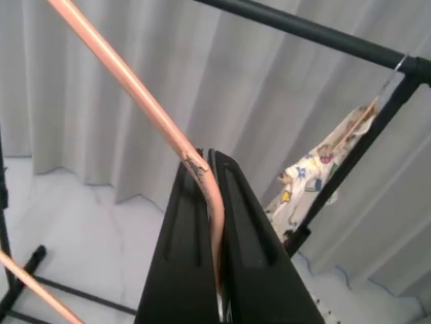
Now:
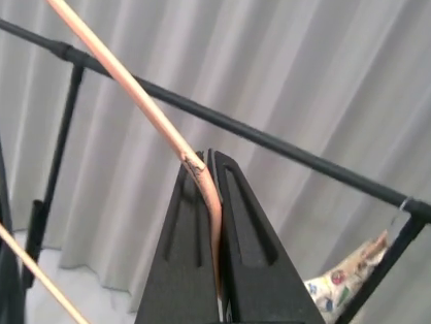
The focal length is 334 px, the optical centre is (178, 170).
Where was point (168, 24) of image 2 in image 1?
out of view
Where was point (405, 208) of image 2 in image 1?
[400, 69]
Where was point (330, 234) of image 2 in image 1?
[306, 100]
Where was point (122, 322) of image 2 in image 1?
[110, 215]
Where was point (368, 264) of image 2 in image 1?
[356, 135]
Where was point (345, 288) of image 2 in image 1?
[334, 164]
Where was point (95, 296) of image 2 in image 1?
[78, 196]
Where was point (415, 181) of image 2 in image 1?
[396, 28]
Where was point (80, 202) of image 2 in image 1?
[37, 105]
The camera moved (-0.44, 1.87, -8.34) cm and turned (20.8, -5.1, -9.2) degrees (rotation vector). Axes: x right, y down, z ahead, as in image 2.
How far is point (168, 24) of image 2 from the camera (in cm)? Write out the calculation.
In image 1: out of view, so can't triangulate
Estimated depth: about 115.0 cm
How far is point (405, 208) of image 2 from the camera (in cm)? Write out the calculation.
In image 1: (400, 69)
Lens distortion: small
With the camera's turn undone = (400, 69) rotated by (-20.8, 5.1, 9.2) degrees = (444, 231)
Disparity in x = 444 - 405 = 39 px
Pixels from centre = 444 - 178 = 266 px
Depth = (focal length * move right - pixels from centre * move ahead) / disparity = (334 * (-0.44) - 266 * (-8.34)) / 39 = (-146.96 - (-2218.44)) / 39 = 2071.48 / 39 = 53.1 cm
